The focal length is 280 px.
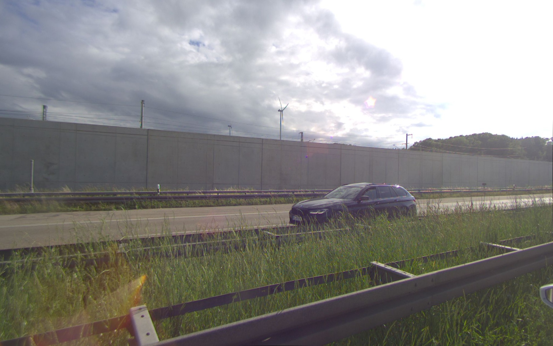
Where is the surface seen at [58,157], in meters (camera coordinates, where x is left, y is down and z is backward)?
(15.03, -1.12, -19.37)

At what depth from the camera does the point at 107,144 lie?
20.9m

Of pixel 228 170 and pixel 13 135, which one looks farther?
pixel 228 170

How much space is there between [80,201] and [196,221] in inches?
363

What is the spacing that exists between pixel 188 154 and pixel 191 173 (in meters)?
1.56

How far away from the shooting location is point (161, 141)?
2265 centimetres

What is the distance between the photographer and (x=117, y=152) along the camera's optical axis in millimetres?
21127

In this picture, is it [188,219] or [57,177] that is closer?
[188,219]

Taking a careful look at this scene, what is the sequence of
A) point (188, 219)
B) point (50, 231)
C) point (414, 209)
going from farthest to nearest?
point (188, 219)
point (50, 231)
point (414, 209)

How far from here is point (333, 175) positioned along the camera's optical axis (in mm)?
31784

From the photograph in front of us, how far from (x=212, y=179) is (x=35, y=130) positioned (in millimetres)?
12333

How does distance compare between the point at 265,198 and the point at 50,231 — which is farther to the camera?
the point at 265,198

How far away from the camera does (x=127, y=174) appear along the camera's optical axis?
21484 millimetres

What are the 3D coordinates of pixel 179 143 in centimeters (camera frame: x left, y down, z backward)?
(818, -249, -2335)

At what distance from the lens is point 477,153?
157 ft

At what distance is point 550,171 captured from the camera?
64.2m

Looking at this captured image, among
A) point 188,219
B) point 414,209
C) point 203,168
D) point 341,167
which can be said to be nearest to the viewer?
point 414,209

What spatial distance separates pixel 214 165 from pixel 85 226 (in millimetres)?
16149

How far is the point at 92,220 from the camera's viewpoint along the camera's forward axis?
33.3ft

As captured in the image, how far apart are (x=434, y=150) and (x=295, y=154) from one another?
24.5 m

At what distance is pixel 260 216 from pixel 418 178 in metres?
34.9

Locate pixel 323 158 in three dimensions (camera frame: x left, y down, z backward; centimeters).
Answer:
(-494, -178, -3099)

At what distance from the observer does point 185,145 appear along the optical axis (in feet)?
77.3
